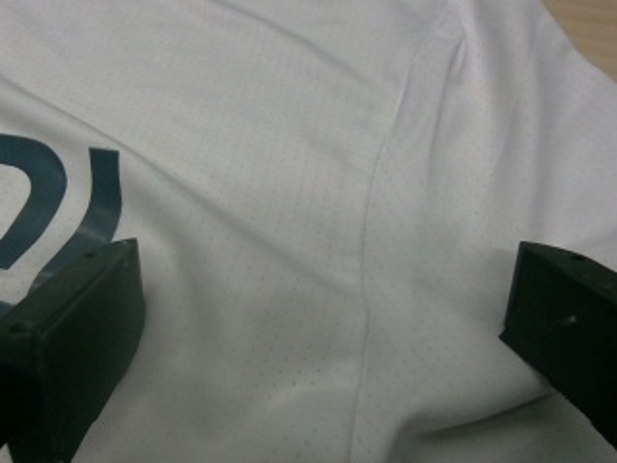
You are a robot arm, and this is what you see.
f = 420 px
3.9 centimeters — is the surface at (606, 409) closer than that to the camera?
no
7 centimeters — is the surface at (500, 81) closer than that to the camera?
no
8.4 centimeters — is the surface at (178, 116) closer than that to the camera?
no
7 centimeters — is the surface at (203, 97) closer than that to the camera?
no
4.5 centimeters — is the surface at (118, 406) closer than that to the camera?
no
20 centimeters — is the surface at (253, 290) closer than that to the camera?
yes
